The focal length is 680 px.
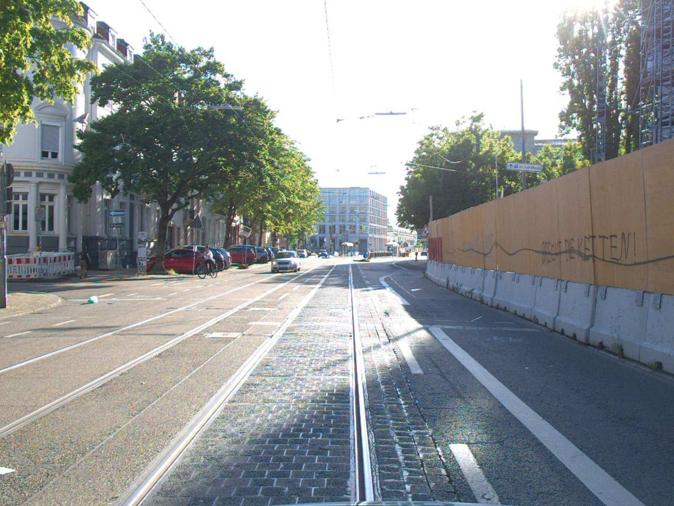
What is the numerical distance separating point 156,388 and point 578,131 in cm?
4920

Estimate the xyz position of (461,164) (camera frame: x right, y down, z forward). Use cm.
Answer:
(966, -652, 5230)

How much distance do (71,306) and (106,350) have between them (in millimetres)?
9332

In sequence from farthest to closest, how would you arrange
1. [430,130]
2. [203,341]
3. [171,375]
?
[430,130] > [203,341] > [171,375]

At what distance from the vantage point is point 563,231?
13638 mm

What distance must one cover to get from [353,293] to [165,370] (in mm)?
15764

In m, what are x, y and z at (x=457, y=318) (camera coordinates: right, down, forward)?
(2.73, 1.42, 15.36)

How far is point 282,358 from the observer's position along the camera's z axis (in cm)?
942

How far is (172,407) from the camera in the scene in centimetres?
646

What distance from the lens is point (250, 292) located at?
23537 millimetres

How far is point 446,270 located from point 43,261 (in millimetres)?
18648

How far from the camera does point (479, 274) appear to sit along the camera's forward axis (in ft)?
74.6

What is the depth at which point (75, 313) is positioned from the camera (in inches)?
633

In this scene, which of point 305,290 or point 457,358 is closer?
point 457,358

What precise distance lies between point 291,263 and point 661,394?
39549 mm

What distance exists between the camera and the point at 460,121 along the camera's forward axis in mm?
66900

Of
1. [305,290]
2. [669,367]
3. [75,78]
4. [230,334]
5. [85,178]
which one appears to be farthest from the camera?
[85,178]

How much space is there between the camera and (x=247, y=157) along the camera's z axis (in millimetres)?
36153

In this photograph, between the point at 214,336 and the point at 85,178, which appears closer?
the point at 214,336

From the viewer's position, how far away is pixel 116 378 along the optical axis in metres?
8.01

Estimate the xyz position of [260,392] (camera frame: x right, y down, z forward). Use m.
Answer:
(-0.80, 1.39, 7.13)

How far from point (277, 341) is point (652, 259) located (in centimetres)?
584

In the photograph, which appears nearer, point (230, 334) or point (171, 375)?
point (171, 375)
